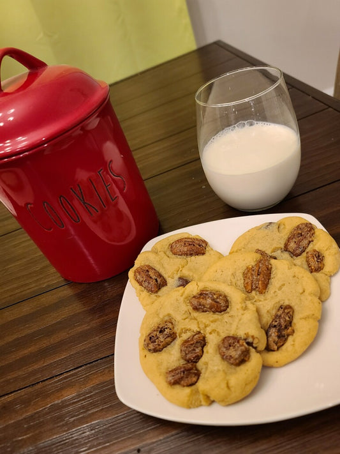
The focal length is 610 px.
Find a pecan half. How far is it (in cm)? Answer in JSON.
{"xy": [280, 327], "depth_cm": 40.3}
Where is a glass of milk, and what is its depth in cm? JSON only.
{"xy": [249, 136], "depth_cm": 51.1}
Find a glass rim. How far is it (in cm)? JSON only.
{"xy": [243, 99], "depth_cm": 51.2}
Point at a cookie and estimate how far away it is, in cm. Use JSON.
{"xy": [201, 345], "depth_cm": 40.8}
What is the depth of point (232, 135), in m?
0.514
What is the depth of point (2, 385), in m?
0.468
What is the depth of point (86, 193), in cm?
46.9
